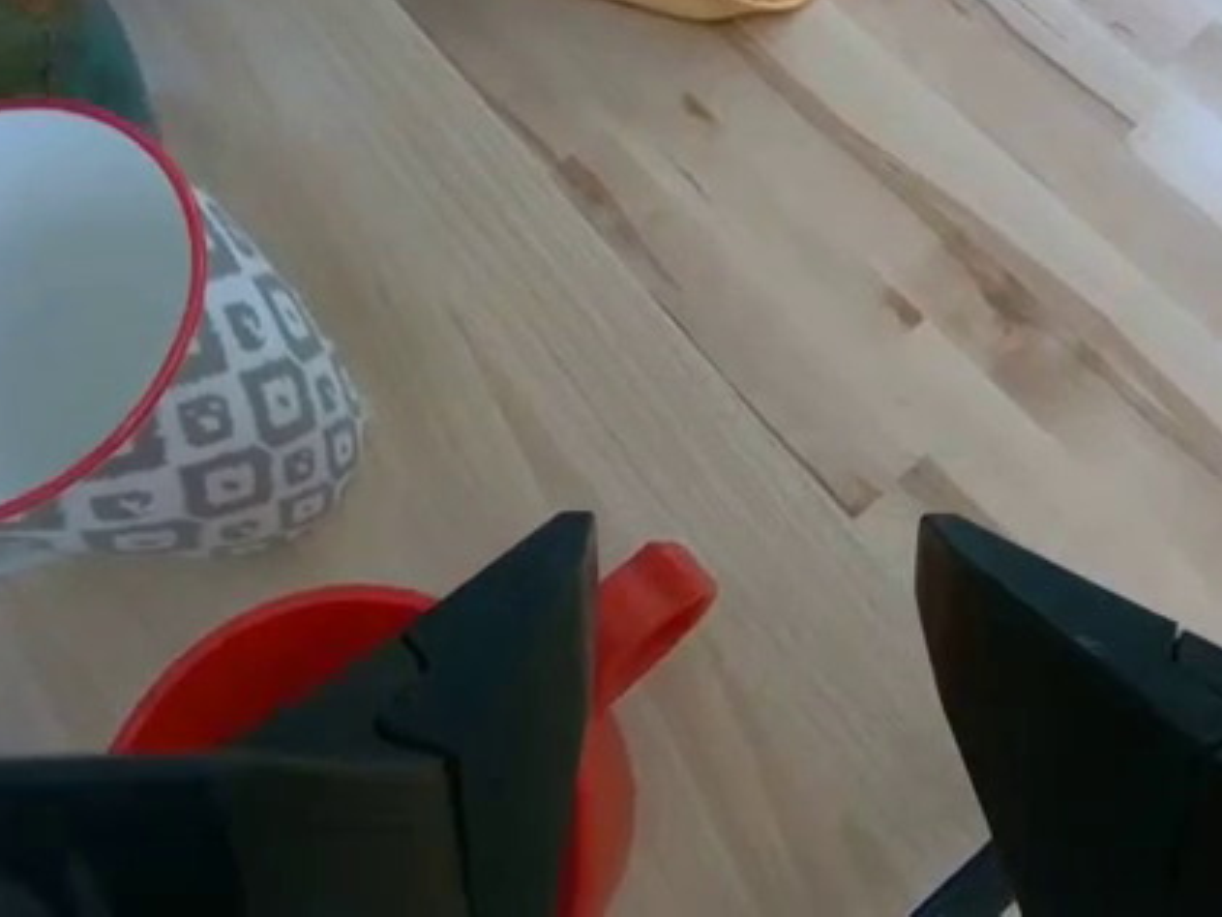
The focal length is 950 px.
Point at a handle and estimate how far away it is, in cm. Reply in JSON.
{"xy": [660, 587], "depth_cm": 17.5}
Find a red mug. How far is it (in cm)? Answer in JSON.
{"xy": [280, 645], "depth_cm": 16.8}
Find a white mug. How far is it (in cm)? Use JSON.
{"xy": [62, 384], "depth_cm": 17.6}
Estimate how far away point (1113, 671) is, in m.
0.07
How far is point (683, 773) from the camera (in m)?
0.24
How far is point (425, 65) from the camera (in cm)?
30.8
